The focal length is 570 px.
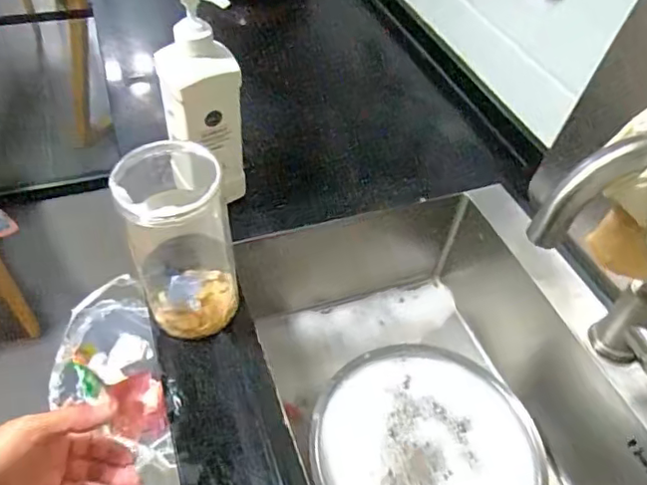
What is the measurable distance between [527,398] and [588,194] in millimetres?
529

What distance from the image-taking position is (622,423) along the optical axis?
75.2cm

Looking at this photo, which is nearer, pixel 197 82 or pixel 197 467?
pixel 197 467

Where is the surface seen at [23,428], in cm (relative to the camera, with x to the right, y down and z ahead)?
(-20.7, 12.9, 39.5)

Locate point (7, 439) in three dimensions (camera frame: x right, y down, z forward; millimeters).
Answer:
(-214, 134, 388)

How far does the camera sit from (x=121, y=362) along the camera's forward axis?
27.54 inches

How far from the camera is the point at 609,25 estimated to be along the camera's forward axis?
72.7 cm

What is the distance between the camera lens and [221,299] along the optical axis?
0.637m

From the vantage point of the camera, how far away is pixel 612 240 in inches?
19.32

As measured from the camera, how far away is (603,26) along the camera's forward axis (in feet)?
2.397

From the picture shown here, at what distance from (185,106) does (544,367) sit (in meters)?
0.604

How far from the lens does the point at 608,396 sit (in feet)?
2.502

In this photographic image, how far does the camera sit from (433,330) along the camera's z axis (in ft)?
2.838

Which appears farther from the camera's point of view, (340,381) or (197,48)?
(340,381)

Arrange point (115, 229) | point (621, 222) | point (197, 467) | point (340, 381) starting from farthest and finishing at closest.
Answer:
point (115, 229)
point (340, 381)
point (197, 467)
point (621, 222)

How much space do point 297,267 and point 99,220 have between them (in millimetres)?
1188

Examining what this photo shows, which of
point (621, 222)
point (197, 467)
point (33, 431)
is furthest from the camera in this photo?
point (197, 467)

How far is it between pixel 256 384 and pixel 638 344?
400mm

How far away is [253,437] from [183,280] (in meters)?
0.200

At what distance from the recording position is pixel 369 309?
87.3 centimetres

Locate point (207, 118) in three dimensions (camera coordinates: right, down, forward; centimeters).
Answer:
(-13.5, -14.6, 65.6)

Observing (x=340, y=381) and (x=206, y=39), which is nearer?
(x=206, y=39)

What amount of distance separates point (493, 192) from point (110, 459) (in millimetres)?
594
